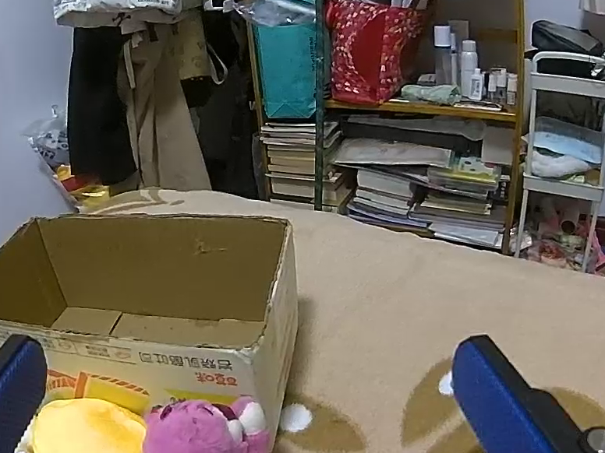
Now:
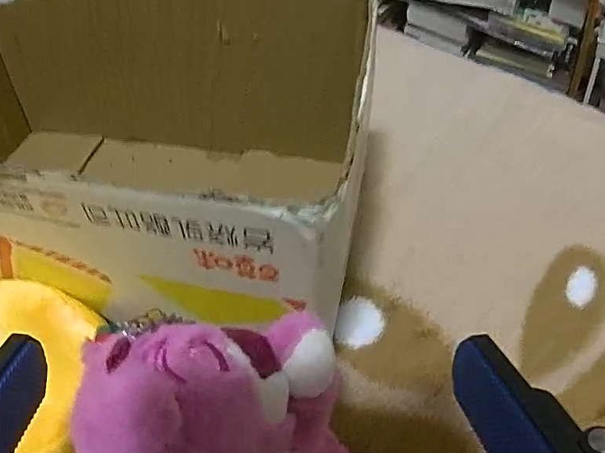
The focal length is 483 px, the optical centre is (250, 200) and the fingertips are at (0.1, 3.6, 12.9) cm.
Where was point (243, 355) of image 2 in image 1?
[219, 411]
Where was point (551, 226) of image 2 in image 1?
[434, 345]
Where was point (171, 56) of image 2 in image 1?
[167, 261]
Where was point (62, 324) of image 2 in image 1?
[120, 421]
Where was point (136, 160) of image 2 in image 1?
[147, 328]
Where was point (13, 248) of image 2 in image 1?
[89, 379]
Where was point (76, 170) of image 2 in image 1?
[110, 332]
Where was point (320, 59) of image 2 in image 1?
[261, 261]
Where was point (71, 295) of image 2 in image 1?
[122, 406]
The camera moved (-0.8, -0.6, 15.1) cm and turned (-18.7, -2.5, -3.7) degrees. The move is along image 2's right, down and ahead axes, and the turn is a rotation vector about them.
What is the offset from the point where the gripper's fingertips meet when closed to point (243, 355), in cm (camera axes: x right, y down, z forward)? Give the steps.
Match in image 1: (219, 411)
Lens distortion: too large to triangulate
Depth by eye ≈ 10.3 cm
Right of the camera = (x − centre x) × depth / focal length = (243 − 250) × 10.3 / 483 = -0.1 cm
Down from the camera = (y − centre y) × depth / focal length = (355 − 200) × 10.3 / 483 = 3.3 cm
Offset = (right, down, depth) − fingertips = (-0.1, 3.3, 10.3) − (0.1, 3.6, 12.9) = (-0.2, -0.3, -2.6) cm
If I closed now, would that point be between the fingertips? yes
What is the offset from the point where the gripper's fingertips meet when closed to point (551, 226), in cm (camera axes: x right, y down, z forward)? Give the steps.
Match in image 1: (434, 345)
Lens distortion: too large to triangulate
Depth by eye ≈ 24.3 cm
Right of the camera ≈ 17.6 cm
Down from the camera ≈ 1.5 cm
Offset = (right, down, depth) − fingertips = (17.6, 1.5, 24.3) − (0.1, 3.6, 12.9) = (17.5, -2.1, 11.4) cm
If I closed now, would that point be between the fingertips? no
